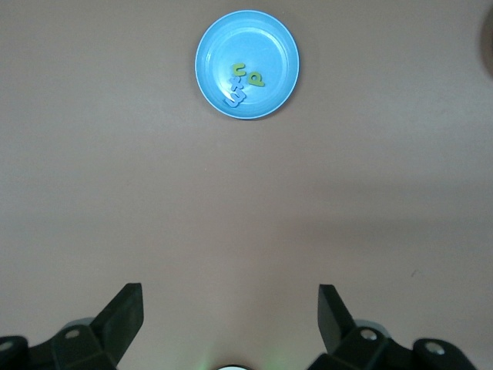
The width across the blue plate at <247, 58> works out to 19.8 cm.
